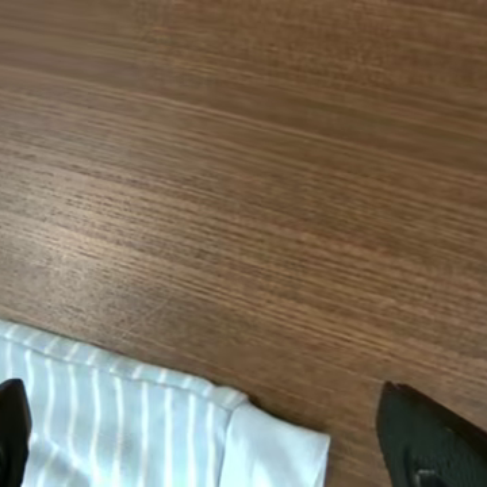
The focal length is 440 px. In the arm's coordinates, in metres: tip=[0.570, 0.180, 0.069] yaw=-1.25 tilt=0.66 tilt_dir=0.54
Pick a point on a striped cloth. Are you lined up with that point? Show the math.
Striped cloth: at (138, 426)
Spot straight below the gripper: (246, 375)
Error right in the image ≈ -0.042 m
Error up in the image ≈ -0.021 m
Image right, in the arm's axes = (cos(yaw), sin(yaw)) = (cos(-1.25), sin(-1.25)) = (0.315, -0.949)
Image up, in the arm's axes = (-sin(yaw), cos(yaw)) = (0.949, 0.315)
Move = error right · image right + error up · image up = -0.042 · (0.315, -0.949) + (-0.021) · (0.949, 0.315) = (-0.033, 0.033) m
Goal = tip + move = (0.570, 0.180) + (-0.033, 0.033) = (0.537, 0.213) m
Distance to move = √((-0.033)² + 0.033²) = 0.047 m
Lined up (within 0.02 m)? 0.047 ≥ 0.02, so no
